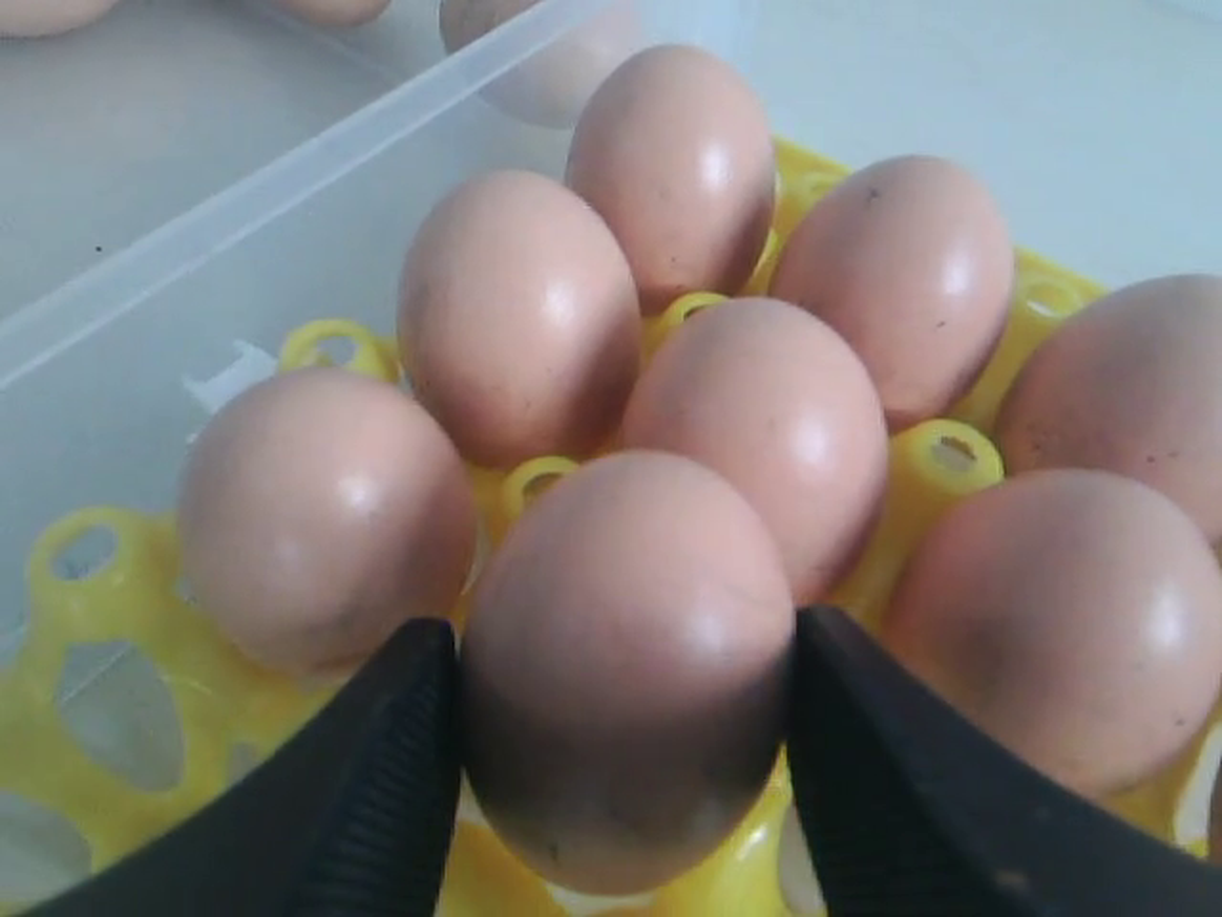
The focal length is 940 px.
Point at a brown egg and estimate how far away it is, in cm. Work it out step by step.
Pixel: (627, 604)
Edge pixels: (462, 651), (783, 694)
Span in pixels = √((783 - 462)² + (694 - 651)²) = 324 px
Physical span ≈ 3.5 cm
Distance = focal length × physical span / span in pixels = 940 × 3.5 / 324 = 10.2 cm
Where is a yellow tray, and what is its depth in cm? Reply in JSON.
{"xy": [913, 507], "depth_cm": 14.8}
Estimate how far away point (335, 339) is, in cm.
16.3
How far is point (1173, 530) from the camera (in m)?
0.119
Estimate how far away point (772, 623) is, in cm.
10.0
